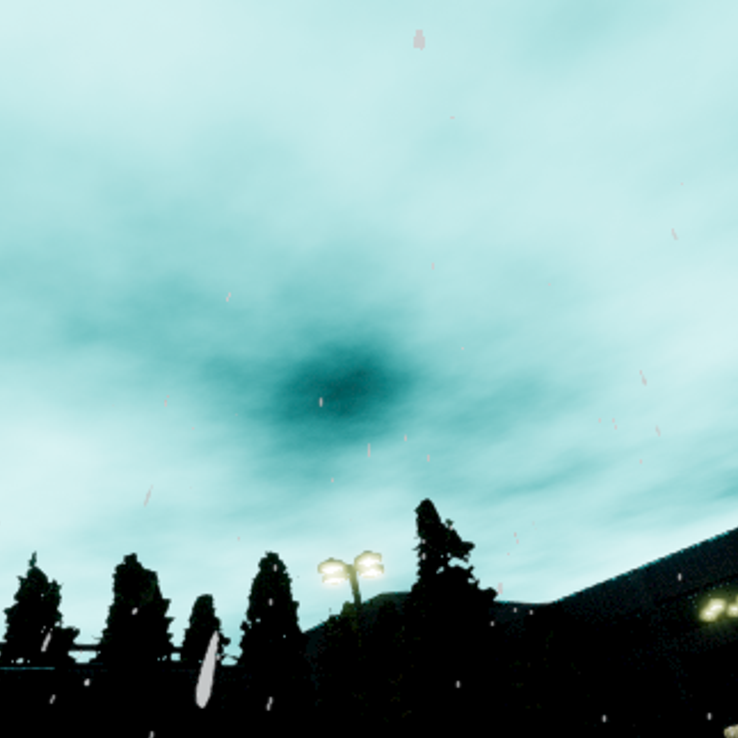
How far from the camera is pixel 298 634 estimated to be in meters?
40.4

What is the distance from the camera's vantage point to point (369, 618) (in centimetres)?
5108

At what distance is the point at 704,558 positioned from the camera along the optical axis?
53.0 metres

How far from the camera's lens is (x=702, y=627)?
52.5 m

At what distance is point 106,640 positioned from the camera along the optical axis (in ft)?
131

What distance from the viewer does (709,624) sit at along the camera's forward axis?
172 ft
